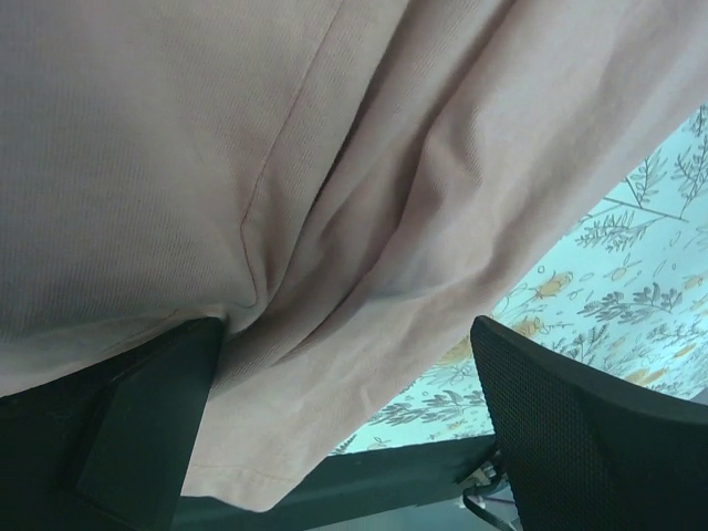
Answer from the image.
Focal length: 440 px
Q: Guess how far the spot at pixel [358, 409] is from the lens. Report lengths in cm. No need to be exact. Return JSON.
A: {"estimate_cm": 21}
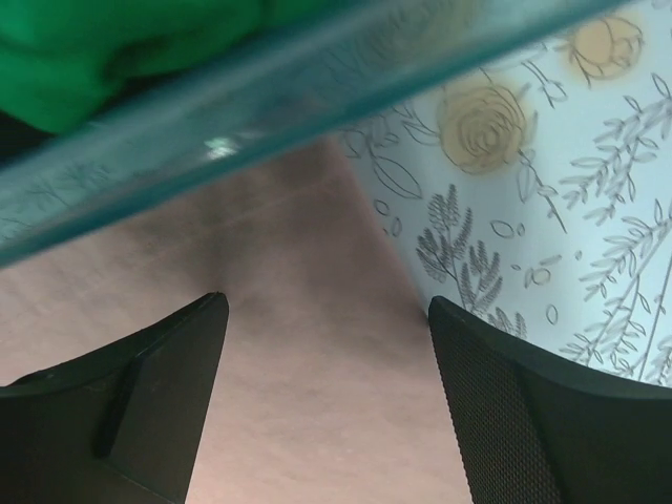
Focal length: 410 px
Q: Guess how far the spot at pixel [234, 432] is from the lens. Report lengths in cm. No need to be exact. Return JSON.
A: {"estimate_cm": 19}
